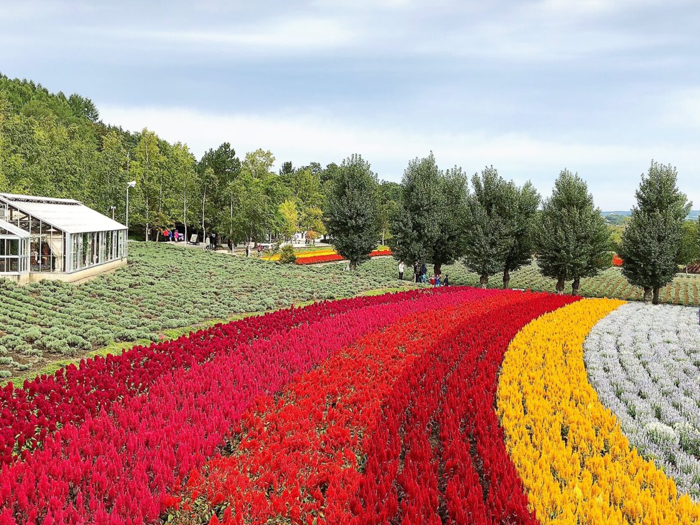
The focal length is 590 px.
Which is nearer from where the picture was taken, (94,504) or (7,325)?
(94,504)

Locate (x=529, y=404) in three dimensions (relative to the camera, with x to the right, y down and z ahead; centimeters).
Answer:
(319, 252, 1018)

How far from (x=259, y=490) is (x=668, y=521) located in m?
4.50

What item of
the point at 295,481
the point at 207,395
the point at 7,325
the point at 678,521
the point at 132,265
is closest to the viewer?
the point at 678,521

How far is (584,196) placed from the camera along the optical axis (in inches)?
1627

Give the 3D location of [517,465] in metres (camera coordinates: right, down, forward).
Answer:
(2.26, 2.73, 7.72)

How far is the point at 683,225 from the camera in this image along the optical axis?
37296mm

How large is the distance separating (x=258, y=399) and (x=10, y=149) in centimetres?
5944

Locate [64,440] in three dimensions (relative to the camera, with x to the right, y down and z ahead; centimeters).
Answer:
(-396, 249, 849)

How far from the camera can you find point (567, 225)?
3993cm

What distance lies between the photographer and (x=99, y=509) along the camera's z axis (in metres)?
6.10

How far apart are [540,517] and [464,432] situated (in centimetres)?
282

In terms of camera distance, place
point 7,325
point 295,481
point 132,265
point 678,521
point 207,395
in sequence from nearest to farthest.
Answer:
point 678,521
point 295,481
point 207,395
point 7,325
point 132,265

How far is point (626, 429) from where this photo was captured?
916 centimetres

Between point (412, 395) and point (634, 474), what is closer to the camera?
point (634, 474)

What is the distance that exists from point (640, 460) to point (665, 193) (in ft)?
114

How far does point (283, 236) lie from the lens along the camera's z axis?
237 ft

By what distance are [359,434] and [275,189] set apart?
227 ft

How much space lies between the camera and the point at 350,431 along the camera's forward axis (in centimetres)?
896

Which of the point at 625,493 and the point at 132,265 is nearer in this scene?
the point at 625,493

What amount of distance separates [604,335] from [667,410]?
7.80 meters

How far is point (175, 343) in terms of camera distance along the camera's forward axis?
578 inches

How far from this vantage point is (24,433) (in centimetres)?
872
